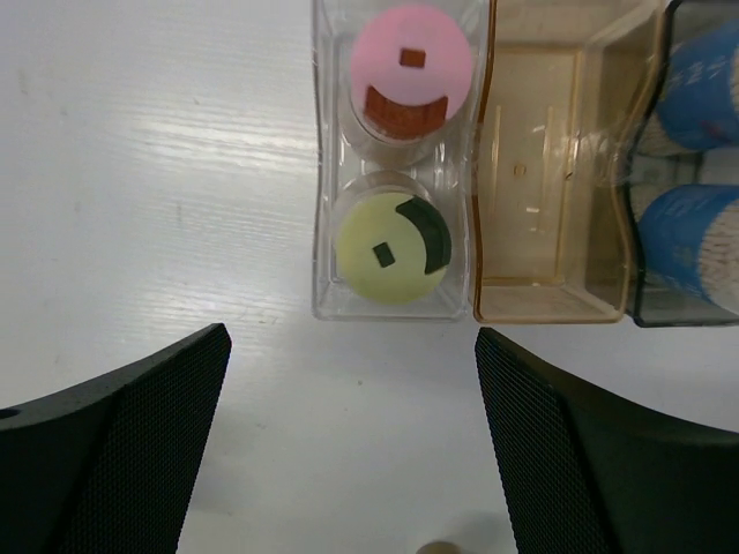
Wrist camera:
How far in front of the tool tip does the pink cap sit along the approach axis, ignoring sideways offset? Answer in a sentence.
The axial distance from the jaws to the pink cap is 8.8 centimetres.
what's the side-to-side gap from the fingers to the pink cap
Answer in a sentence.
Measured sideways from the fingers, the position of the pink cap is 2.1 centimetres right.
